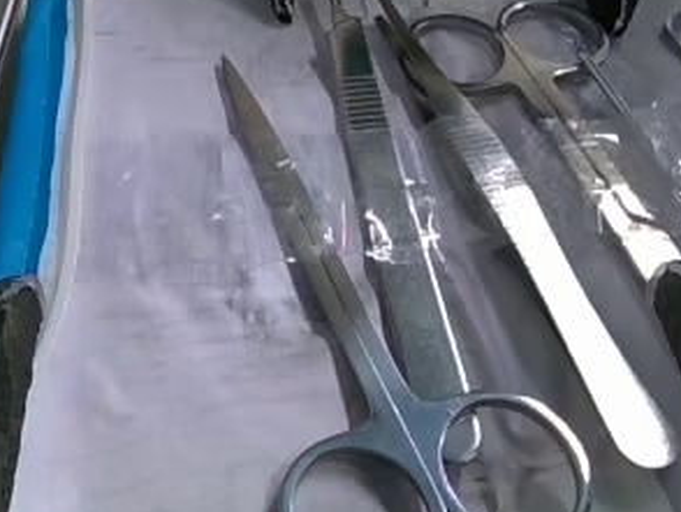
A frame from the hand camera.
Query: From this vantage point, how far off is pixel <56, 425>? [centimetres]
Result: Estimated at 14.1cm.
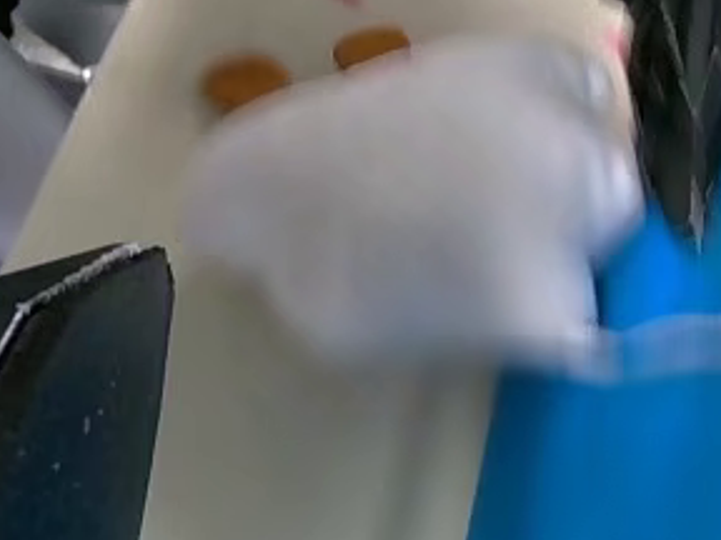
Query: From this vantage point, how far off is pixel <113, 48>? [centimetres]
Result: Estimated at 23.1cm.
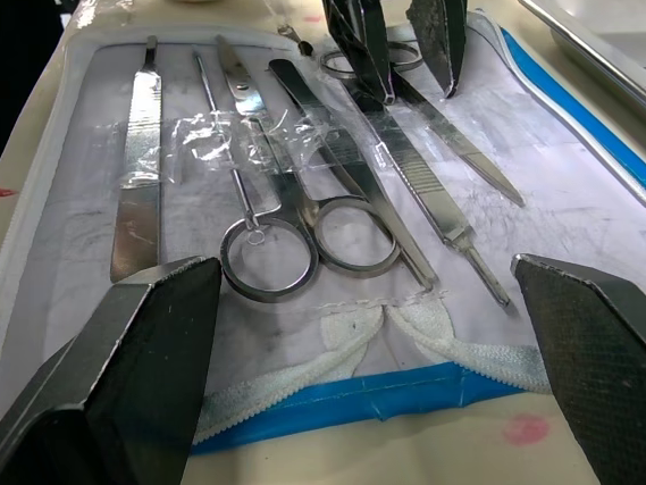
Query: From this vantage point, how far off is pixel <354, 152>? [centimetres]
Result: Estimated at 13.6cm.
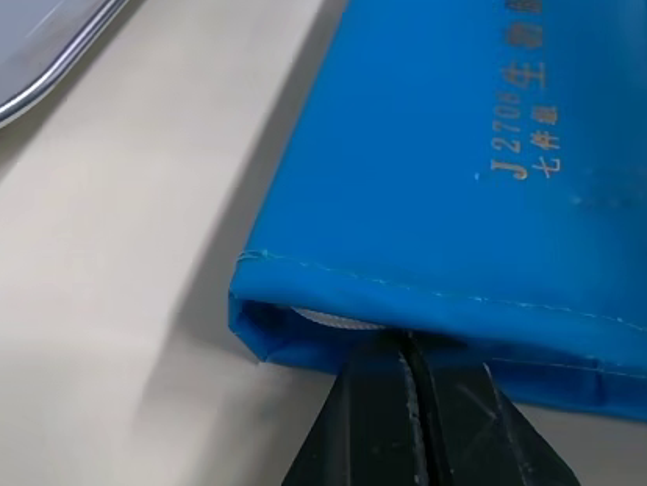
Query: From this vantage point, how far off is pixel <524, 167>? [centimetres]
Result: Estimated at 11.1cm.
